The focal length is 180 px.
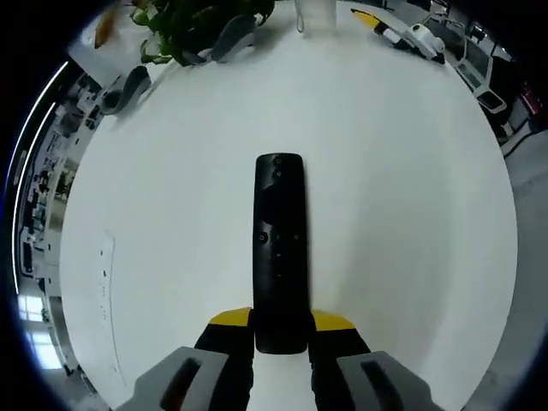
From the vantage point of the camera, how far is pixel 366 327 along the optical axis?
0.375ft

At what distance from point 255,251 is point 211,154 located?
11.8cm

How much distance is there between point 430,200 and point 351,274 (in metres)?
0.102

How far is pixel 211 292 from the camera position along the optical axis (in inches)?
5.52

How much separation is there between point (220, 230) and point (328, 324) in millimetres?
114

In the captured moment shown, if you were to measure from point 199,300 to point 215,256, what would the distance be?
4.7cm

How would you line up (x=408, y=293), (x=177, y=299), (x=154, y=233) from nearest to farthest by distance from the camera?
(x=408, y=293) → (x=177, y=299) → (x=154, y=233)

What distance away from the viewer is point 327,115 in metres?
0.160

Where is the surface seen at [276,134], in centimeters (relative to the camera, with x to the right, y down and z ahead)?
(-0.7, -8.3, 16.3)

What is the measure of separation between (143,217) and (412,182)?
292mm

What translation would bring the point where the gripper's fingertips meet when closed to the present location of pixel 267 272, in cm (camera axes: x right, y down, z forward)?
(-0.7, -1.6, -1.3)

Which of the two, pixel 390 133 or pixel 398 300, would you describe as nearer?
pixel 398 300

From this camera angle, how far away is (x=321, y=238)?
0.136 metres

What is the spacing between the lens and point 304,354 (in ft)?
0.383

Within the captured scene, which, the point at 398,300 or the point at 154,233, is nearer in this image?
the point at 398,300

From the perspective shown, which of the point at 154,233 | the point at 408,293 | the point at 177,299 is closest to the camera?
the point at 408,293

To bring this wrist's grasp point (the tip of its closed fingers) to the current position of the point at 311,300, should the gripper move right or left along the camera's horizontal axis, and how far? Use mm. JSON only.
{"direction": "right", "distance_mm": 24}

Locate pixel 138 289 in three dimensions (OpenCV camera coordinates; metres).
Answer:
(-0.176, 0.086, 0.154)

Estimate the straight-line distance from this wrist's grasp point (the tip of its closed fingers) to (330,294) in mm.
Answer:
39

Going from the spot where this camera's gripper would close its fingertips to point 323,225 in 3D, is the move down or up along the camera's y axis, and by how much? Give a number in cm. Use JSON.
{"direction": "up", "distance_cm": 4.5}

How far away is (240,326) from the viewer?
0.261 ft

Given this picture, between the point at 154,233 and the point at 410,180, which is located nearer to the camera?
the point at 410,180

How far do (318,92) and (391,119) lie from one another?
0.089 metres

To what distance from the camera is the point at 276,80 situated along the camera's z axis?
0.605ft

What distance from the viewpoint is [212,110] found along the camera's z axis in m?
0.189

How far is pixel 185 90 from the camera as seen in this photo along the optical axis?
0.220 m

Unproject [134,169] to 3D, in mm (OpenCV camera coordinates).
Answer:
(-224, -75, 196)
